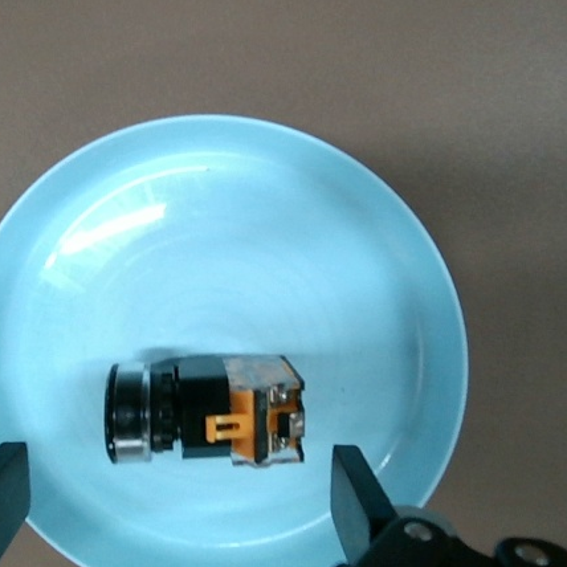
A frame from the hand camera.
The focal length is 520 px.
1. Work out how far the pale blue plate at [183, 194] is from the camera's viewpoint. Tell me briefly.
It's roughly 0.191 metres from the lens.
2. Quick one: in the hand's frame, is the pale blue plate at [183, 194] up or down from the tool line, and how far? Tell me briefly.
Just 0.091 metres up.
